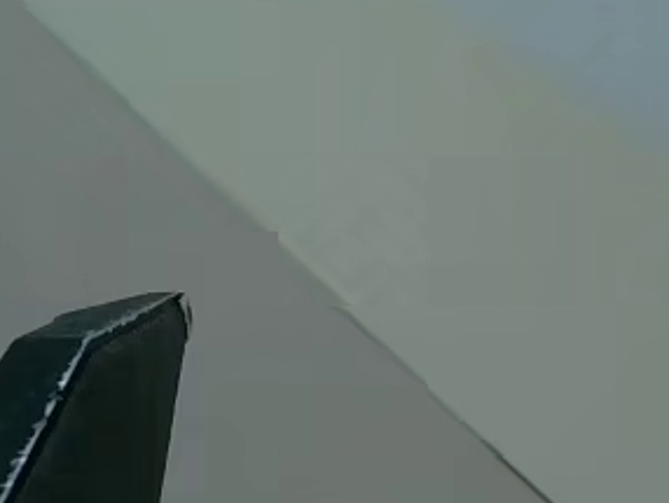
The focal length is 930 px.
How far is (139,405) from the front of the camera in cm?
8.7

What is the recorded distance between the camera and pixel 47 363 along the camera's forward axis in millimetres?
74

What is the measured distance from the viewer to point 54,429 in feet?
0.22

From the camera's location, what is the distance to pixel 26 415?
0.224 ft

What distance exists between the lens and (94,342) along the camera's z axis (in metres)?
0.08

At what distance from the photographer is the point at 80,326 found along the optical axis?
3.31 inches
